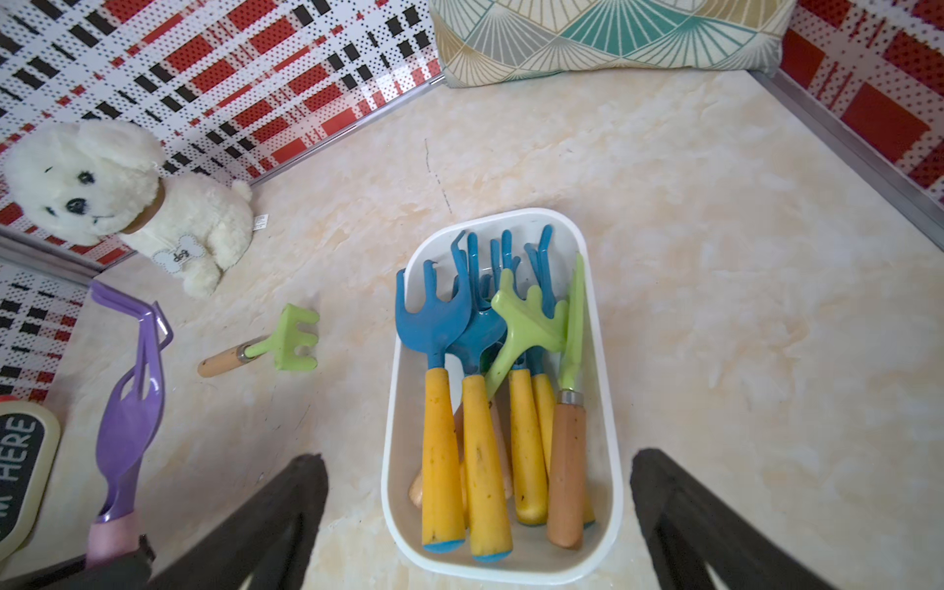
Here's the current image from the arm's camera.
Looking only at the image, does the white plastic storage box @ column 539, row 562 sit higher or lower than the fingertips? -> lower
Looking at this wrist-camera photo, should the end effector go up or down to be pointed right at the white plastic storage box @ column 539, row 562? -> down
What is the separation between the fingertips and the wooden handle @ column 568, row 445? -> approx. 5.9 in
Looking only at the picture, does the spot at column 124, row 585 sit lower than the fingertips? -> yes
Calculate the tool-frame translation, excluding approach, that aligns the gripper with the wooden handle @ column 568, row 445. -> right: 2.4 in, down: 3.9 in
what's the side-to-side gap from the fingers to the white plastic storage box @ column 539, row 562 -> right: 1.5 in
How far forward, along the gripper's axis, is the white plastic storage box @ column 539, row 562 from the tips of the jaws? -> approx. 1.8 in
